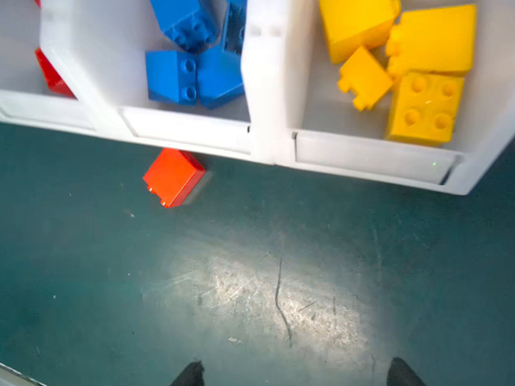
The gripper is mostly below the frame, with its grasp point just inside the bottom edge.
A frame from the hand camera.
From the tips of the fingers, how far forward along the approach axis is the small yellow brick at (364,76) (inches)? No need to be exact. 5 in
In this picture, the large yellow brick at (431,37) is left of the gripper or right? right
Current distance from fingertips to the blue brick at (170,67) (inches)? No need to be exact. 8 in
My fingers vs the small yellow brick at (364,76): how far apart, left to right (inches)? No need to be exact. 2 in right
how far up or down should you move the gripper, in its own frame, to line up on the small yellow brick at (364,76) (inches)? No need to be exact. 3 in up
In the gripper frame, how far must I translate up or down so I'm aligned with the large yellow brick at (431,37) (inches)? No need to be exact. 4 in up
